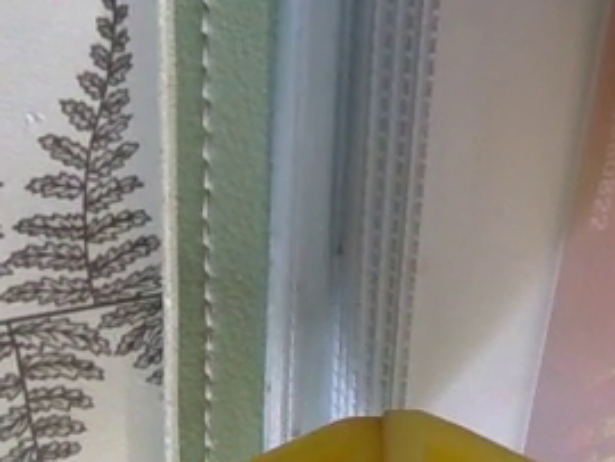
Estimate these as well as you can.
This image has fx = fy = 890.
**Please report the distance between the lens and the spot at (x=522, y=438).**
It's about 113 millimeters away.

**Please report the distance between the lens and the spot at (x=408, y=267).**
It's about 94 millimeters away.

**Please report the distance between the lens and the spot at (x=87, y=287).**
It's about 92 millimeters away.

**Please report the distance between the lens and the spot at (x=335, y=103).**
It's about 87 millimeters away.

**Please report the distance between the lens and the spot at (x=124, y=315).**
It's about 95 millimeters away.

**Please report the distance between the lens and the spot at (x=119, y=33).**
It's about 84 millimeters away.

